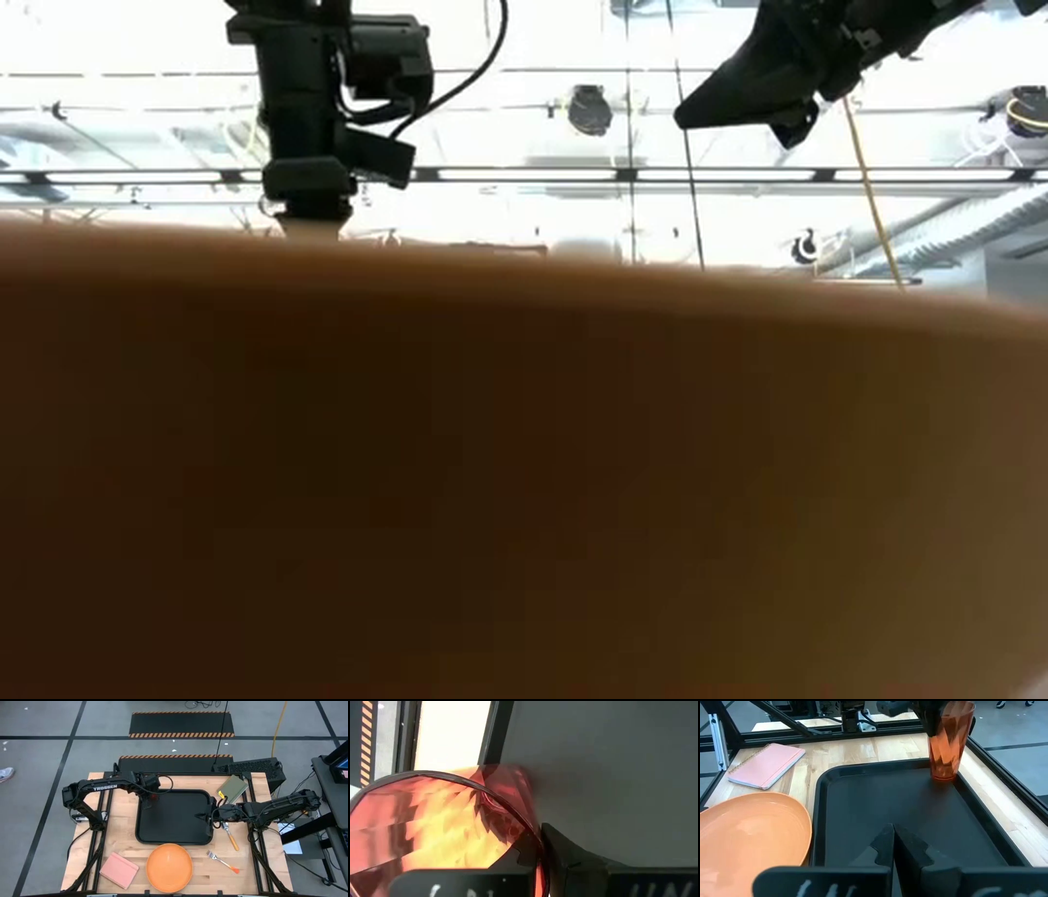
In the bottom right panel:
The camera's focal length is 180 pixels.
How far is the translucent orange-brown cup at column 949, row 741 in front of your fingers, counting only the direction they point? 272 millimetres.
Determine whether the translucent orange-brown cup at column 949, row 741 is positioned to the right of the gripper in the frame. Yes.
